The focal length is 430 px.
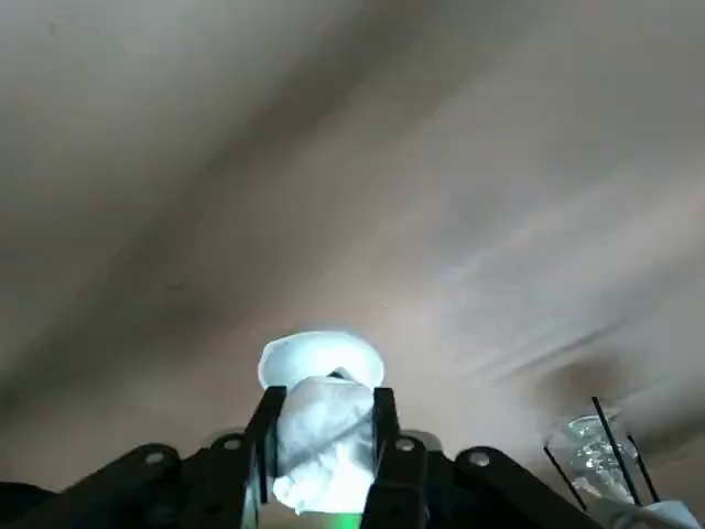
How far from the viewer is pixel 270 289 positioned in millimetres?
406

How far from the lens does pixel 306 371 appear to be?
0.576ft

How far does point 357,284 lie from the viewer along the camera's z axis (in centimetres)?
40.5

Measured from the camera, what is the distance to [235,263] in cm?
38.9

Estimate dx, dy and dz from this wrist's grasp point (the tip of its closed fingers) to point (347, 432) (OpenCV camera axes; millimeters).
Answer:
(6, 0, -22)

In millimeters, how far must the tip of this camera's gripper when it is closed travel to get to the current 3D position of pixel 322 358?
25

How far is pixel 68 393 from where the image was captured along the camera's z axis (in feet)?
1.599

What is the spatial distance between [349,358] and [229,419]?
0.399 meters

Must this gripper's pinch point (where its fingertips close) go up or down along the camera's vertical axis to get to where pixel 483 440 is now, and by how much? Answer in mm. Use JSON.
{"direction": "down", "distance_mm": 171}

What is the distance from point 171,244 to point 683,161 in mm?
430

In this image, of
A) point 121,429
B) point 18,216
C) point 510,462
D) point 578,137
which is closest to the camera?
point 510,462

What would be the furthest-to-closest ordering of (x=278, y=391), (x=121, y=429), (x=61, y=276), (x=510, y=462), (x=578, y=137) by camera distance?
(x=121, y=429) → (x=61, y=276) → (x=578, y=137) → (x=278, y=391) → (x=510, y=462)

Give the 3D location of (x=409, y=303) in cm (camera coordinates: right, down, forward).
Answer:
(5.3, 3.2, 41.8)

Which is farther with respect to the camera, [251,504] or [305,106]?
[305,106]

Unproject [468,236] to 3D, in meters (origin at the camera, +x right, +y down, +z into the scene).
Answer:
(0.100, -0.030, 0.375)

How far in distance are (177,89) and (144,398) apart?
35.7 cm

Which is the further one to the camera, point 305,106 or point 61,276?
point 61,276

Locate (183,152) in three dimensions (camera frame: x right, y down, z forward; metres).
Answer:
(-0.132, -0.091, 0.330)

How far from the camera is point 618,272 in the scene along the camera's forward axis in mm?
399

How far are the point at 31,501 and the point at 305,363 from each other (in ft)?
1.979

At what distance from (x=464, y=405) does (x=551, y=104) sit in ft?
1.137

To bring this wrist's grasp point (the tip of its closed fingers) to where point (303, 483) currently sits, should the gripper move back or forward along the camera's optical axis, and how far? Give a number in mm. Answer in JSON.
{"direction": "back", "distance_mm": 25}

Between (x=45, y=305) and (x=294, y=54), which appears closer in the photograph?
(x=294, y=54)

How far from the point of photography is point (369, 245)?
1.245 ft

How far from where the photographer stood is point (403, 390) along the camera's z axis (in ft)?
1.621

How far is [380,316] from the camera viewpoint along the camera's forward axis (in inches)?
16.84

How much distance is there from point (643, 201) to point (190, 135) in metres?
0.372
